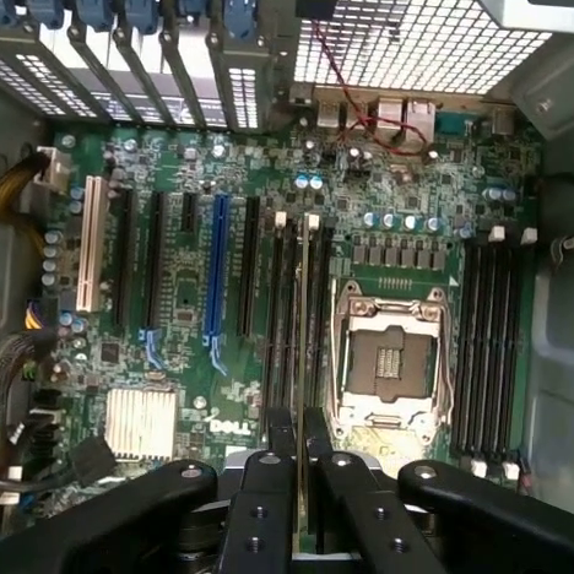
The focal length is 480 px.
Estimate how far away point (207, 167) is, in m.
0.317
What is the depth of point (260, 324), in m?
0.315
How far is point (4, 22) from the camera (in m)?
0.202
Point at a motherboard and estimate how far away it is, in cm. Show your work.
Pixel: (231, 276)
Edges: (40, 300), (531, 293)
Span in pixels = √((531 - 40)² + (300 - 293)²) = 491 px
Real span ≈ 31.5 cm
Depth = focal length · real span / span in pixels = 480 · 31.5 / 491 = 30.8 cm
